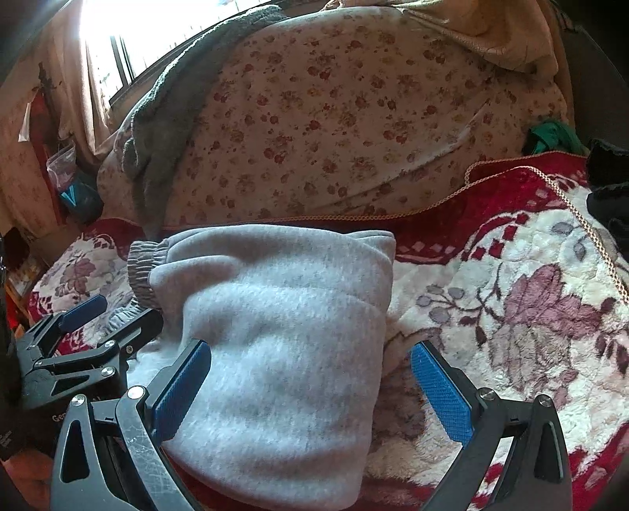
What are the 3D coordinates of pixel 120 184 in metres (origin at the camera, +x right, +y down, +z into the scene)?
(-0.720, -0.316, 0.661)

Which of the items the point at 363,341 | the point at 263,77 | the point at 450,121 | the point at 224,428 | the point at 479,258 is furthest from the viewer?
the point at 263,77

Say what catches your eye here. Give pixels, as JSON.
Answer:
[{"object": "blanket", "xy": [530, 314]}]

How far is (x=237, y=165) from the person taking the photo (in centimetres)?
50.8

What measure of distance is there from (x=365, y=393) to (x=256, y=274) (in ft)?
0.385

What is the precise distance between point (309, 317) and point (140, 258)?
0.182 m

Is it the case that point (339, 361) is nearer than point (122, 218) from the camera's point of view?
Yes

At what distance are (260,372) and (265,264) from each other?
3.40 inches

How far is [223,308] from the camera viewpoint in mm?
162

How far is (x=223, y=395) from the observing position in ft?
0.410

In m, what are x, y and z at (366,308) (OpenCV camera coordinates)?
(0.037, 0.027, 0.155)

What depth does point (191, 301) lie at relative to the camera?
175 mm

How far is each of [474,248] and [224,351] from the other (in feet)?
1.146

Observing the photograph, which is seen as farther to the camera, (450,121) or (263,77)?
(263,77)

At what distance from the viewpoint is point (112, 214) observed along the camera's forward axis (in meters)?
0.713

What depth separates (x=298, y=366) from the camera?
12.9 centimetres

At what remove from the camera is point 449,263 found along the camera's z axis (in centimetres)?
31.5

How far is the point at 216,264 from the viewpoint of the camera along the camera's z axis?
0.188 m
